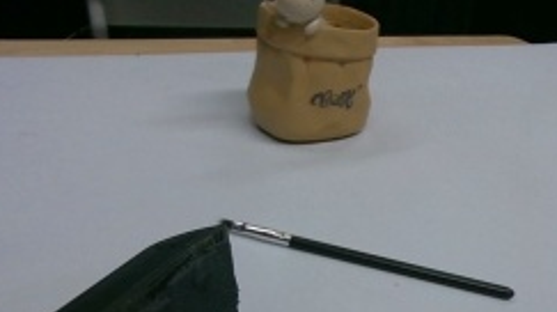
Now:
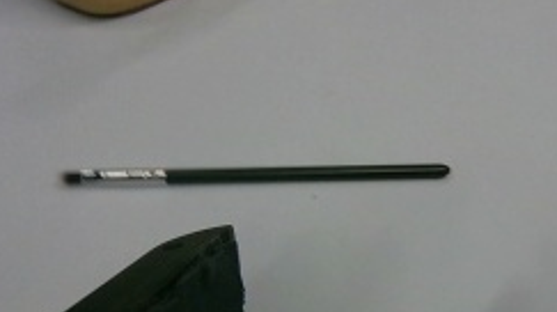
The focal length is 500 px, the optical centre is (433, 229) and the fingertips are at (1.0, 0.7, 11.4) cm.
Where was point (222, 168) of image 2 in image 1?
[333, 247]
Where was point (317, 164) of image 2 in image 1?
[405, 264]
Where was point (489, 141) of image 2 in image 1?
[553, 283]
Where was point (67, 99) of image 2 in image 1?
[242, 180]
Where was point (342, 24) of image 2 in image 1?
[454, 181]
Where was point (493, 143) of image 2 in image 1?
out of view
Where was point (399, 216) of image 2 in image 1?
out of view
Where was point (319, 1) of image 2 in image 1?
[440, 164]
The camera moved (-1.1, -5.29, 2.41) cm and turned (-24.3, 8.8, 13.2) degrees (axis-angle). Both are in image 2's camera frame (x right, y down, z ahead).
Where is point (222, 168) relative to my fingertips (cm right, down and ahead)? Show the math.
In image 1: (333, 247)
Lens distortion: small
With the camera's turn undone = (333, 247) rotated by (24.3, -8.8, -13.2) degrees = (221, 58)
Disparity in y = 58 - 168 = -110 px
Pixels from centre = 58 - 229 = -171 px
Depth = (focal length · move down - pixels from centre · move ahead) / disparity = (500 · (-5.29) - (-171) · 2.41) / (-110) = (-2645 - (-412.11)) / (-110) = -2232.89 / (-110) = 20.3 cm
Right of the camera = (x - centre x) · depth / focal length = (222 - 433) · 20.3 / 500 = -8.6 cm
Down from the camera = (y - centre y) · depth / focal length = (168 - 229) · 20.3 / 500 = -2.5 cm
Offset = (right, down, depth) - fingertips = (-8.6, -2.5, 20.3) - (1.0, 0.7, 11.4) = (-9.6, -3.2, 8.9) cm
Would closing now pinch that exact spot? no
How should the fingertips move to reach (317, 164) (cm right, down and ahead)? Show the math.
In image 1: (405, 264)
Lens distortion: small
With the camera's turn undone = (405, 264) rotated by (24.3, -8.8, -13.2) degrees = (306, 60)
Disparity in y = 60 - 164 = -104 px
Pixels from centre = 60 - 229 = -169 px
Depth = (focal length · move down - pixels from centre · move ahead) / disparity = (500 · (-5.29) - (-169) · 2.41) / (-104) = (-2645 - (-407.29)) / (-104) = -2237.71 / (-104) = 21.5 cm
Right of the camera = (x - centre x) · depth / focal length = (317 - 433) · 21.5 / 500 = -5.0 cm
Down from the camera = (y - centre y) · depth / focal length = (164 - 229) · 21.5 / 500 = -2.8 cm
Offset = (right, down, depth) - fingertips = (-5.0, -2.8, 21.5) - (1.0, 0.7, 11.4) = (-6.0, -3.5, 10.1) cm
Would closing now pinch that exact spot? no
